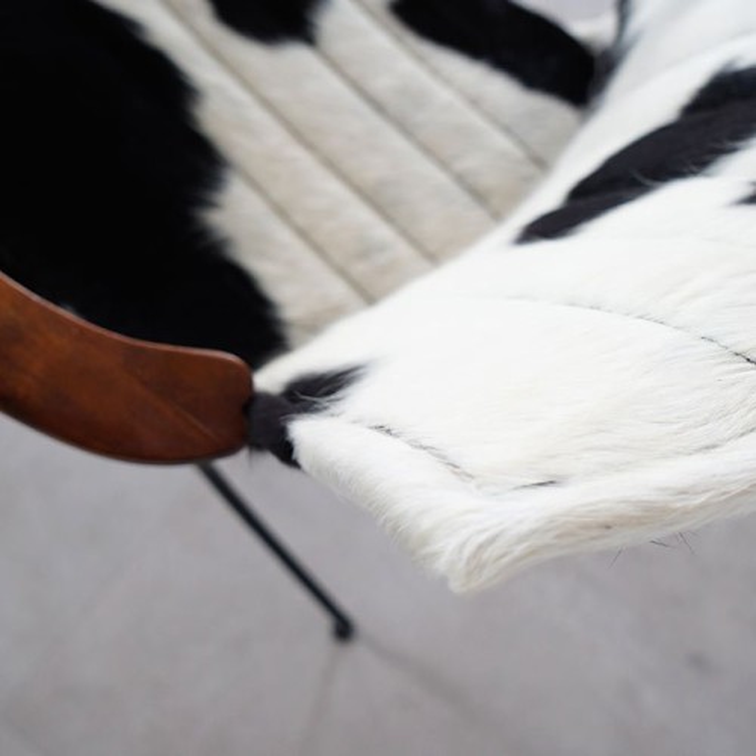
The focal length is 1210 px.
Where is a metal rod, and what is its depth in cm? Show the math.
Location: (278, 551)
Opposite edges: (203, 463), (353, 635)
Size in the image = √((353 - 203)² + (635 - 463)²) = 228 px
Real size ≈ 20.0 cm
Distance from the camera = focal length · real size / size in the image = 1210 · 20.0 / 228 = 106.1 cm
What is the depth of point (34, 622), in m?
1.244
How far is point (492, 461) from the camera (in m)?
0.589
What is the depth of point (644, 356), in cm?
59.6
